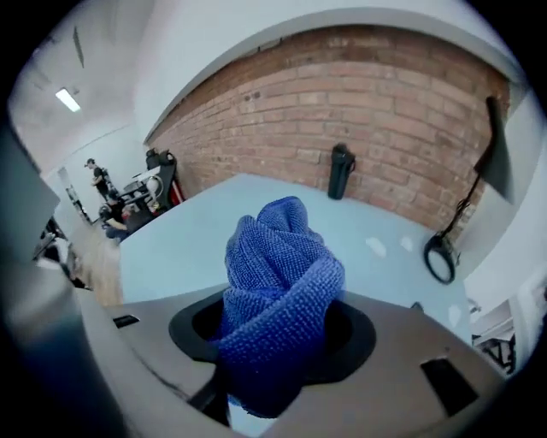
Operator: Which would the camera see as farther away: the point at <164, 236> or the point at <208, 271>?
Robot: The point at <164, 236> is the farther one.
Operator: Distance of the point at <244, 187> from the lens in cm?
Robot: 65.9 cm.
Operator: please estimate depth for the point at <186, 127>
(Unit: cm)
Robot: It's about 100.8 cm away.
Operator: Which object lies further away from the lens, the point at <213, 256> or the point at <385, 171>?
Robot: The point at <385, 171>, it's more distant.
